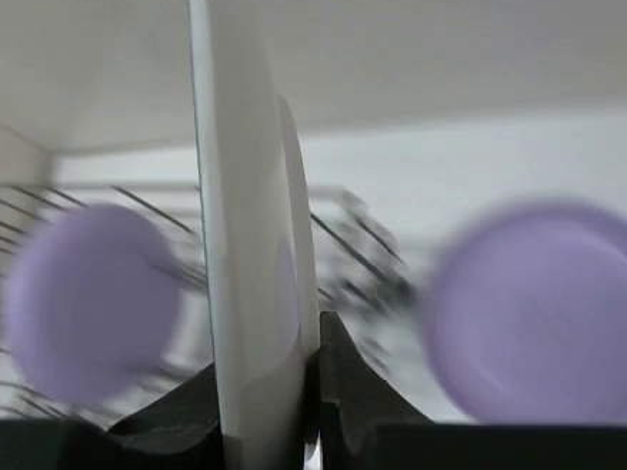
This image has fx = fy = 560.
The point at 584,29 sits 44 cm from the camera.
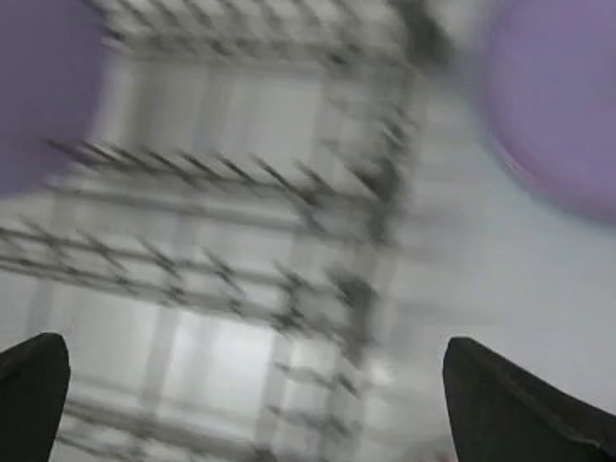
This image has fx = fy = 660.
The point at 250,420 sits 47 cm from the camera.
